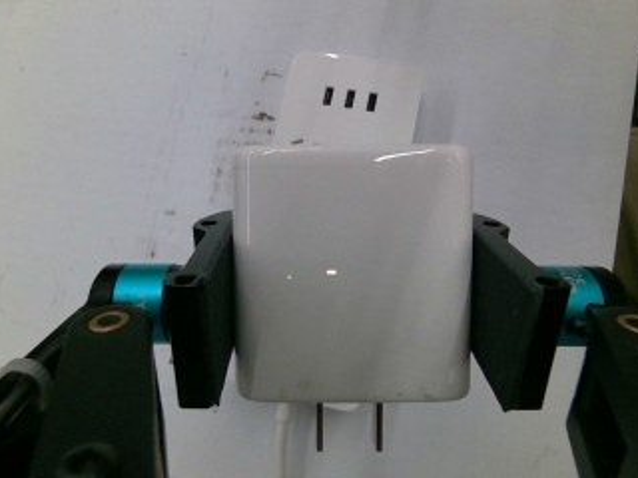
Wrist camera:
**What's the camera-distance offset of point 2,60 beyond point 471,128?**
About 5.6 centimeters.

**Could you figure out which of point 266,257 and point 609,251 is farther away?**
Point 609,251.

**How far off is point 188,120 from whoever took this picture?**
About 31.6 centimeters.

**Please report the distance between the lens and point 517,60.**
About 29.3 centimeters.

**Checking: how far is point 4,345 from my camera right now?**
About 30.4 centimeters.

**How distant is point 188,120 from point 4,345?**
About 21.0 centimeters.

